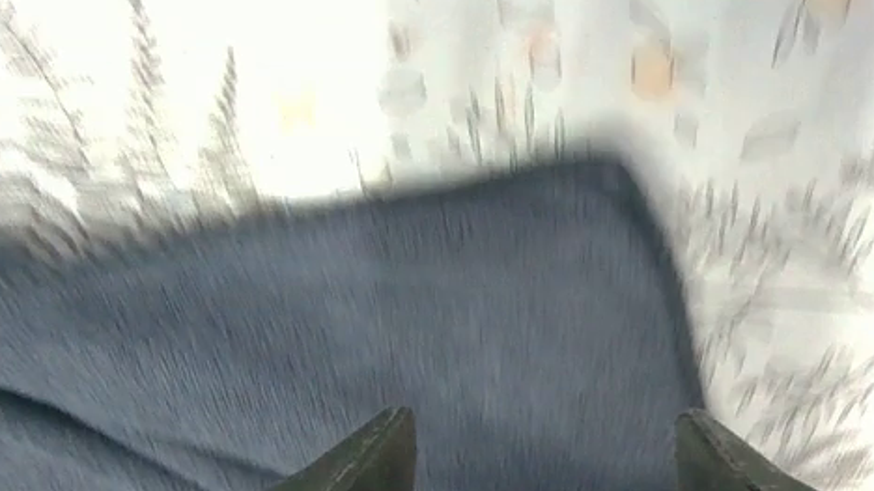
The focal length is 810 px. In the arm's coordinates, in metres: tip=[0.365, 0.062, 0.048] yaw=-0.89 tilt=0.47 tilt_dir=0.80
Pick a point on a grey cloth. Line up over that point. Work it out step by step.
Grey cloth: pixel (14, 409)
Where the gripper would land: (557, 314)
Gap right in the picture ≈ -0.141 m
Gap up in the picture ≈ -0.028 m
Picture right, in the arm's axes = (cos(yaw), sin(yaw)) = (cos(-0.89), sin(-0.89)) = (0.629, -0.777)
Picture up, in the arm's axes = (-sin(yaw), cos(yaw)) = (0.777, 0.629)
Move = gap right · picture right + gap up · picture up = -0.141 · (0.629, -0.777) + (-0.028) · (0.777, 0.629) = (-0.110, 0.092) m
Target = tip + move = (0.365, 0.062) + (-0.110, 0.092) = (0.255, 0.154) m
Length of the move = √((-0.110)² + 0.092²) = 0.143 m
Already lined up (within 0.02 m)? 0.143 ≥ 0.02, so no
